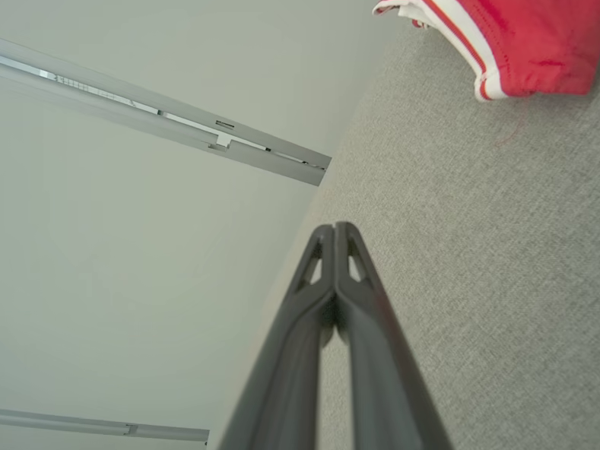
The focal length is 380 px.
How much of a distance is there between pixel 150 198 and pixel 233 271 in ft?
0.861

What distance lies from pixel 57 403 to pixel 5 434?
0.706 feet

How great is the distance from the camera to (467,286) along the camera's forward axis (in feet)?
0.617

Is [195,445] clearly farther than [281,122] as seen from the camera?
Yes

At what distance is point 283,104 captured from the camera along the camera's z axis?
2.328 feet

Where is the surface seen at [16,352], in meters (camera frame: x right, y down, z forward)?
(-0.710, 0.319, 0.981)

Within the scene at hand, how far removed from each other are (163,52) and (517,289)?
2.184ft

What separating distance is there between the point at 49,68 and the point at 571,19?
0.748 meters

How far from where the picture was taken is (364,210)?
30.9 centimetres

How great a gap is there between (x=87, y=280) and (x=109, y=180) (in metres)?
0.273

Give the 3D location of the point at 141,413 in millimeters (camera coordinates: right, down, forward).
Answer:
(-482, 574, 1195)

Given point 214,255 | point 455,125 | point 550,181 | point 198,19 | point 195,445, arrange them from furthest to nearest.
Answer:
point 195,445 → point 214,255 → point 198,19 → point 455,125 → point 550,181

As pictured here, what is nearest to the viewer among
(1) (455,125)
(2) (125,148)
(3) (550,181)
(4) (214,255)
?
(3) (550,181)

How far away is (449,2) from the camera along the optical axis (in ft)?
0.617

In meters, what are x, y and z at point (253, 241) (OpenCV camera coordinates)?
(-0.105, 0.038, 0.882)

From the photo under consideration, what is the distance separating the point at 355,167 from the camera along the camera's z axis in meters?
0.354

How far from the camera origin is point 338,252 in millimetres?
91

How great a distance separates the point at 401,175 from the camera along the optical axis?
267 mm

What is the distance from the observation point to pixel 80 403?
1125mm

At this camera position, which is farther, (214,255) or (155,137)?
(214,255)

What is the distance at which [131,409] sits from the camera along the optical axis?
117.1cm

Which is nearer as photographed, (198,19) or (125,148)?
(198,19)

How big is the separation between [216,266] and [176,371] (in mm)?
402
